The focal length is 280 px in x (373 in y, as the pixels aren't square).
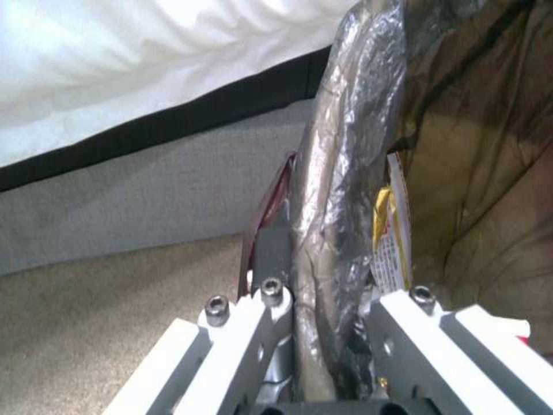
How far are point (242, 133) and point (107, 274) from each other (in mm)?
268

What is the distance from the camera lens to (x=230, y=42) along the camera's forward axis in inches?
11.29

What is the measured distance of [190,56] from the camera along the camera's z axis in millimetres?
278

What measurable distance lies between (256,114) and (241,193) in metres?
0.10

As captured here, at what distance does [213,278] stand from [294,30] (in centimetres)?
30.8

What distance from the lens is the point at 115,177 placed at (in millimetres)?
385

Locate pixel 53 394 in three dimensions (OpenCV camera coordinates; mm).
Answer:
(-269, 169, 337)

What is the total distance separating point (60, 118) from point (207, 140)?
179 millimetres

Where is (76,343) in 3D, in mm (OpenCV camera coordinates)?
(-266, 135, 371)

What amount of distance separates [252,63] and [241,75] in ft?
0.06

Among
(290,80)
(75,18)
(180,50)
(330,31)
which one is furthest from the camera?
(290,80)

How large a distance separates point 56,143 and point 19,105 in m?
0.04

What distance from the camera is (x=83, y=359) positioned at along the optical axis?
36.3cm

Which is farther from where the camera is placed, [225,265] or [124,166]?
[225,265]

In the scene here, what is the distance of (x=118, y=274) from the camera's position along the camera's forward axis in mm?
439

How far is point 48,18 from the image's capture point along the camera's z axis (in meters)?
0.20

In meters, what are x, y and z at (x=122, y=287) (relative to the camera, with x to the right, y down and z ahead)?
(-0.234, 0.090, 0.428)

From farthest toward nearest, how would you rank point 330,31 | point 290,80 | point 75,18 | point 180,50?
point 290,80, point 330,31, point 180,50, point 75,18

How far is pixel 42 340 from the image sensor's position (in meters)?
0.37

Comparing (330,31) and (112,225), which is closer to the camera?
(330,31)

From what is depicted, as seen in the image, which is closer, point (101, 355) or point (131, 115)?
point (131, 115)

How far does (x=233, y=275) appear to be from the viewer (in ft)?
1.55

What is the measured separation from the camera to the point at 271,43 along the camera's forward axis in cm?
31.6
